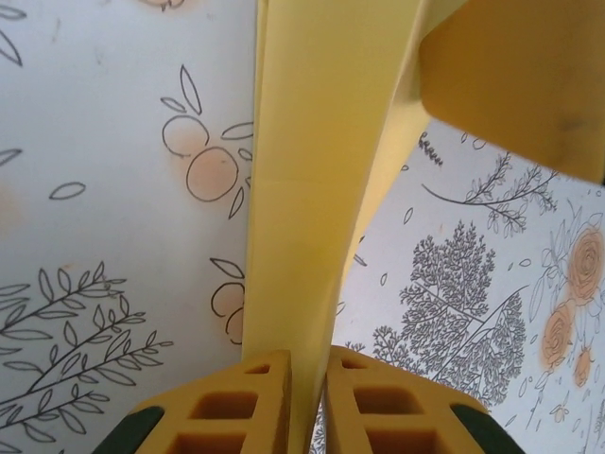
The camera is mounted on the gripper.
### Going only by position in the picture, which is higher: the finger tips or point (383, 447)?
the finger tips

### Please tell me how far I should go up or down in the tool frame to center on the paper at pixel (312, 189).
4.1 centimeters up

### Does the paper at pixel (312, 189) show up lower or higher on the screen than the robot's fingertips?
higher

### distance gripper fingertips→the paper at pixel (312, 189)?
about 4.4 centimeters

